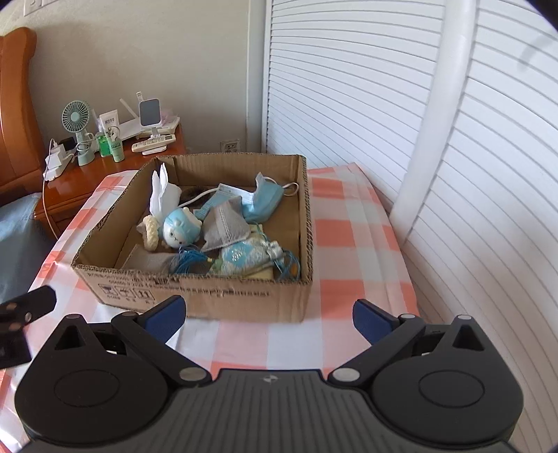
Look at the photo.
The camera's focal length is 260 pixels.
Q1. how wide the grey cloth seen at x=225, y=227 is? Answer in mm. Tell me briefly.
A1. I'd put it at 54 millimetres.

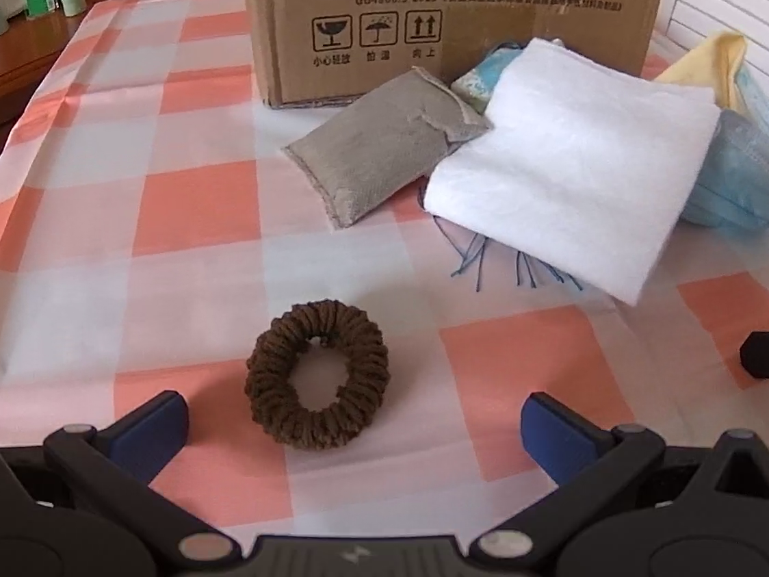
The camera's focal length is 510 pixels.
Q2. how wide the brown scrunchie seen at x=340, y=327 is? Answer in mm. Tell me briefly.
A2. I'd put it at 41 millimetres.

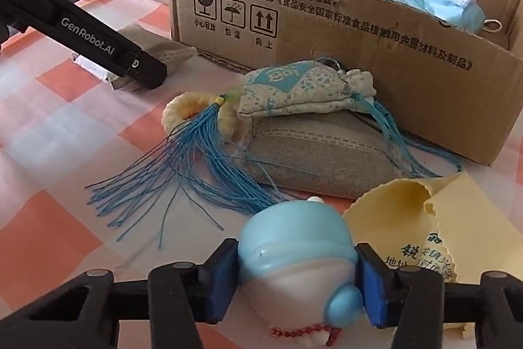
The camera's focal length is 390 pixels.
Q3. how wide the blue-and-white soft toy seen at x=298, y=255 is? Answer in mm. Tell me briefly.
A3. I'd put it at 37 millimetres.

